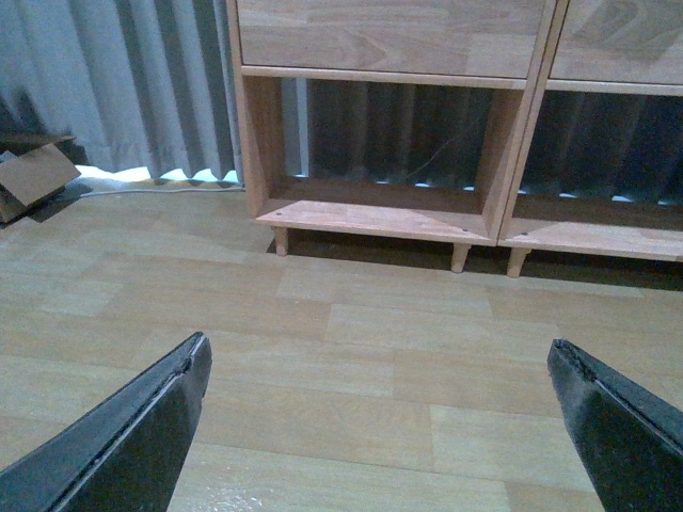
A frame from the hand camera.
Q: Work out how far the surface at (x=422, y=293) is from the surface at (x=299, y=289).
a. 50.7 cm
b. 28.9 cm
c. 16.5 cm
A: b
Q: Work out how far the surface at (x=387, y=374) is from the surface at (x=86, y=178).
a. 61.1 cm
b. 129.9 cm
c. 276.0 cm
d. 586.4 cm
A: b
Q: Work out how far the surface at (x=427, y=130) is from the surface at (x=604, y=377).
a. 114.7 cm
b. 52.4 cm
A: a
Q: Distance of the surface at (x=299, y=289) from the lens?
a. 101.0 cm
b. 58.8 cm
A: a
Q: Which is at less depth: the surface at (x=374, y=41) or the surface at (x=86, y=178)?
a. the surface at (x=374, y=41)
b. the surface at (x=86, y=178)
A: a
Q: How far from the camera would you say the surface at (x=427, y=130) is?
a. 115.2 cm
b. 71.4 cm
A: a
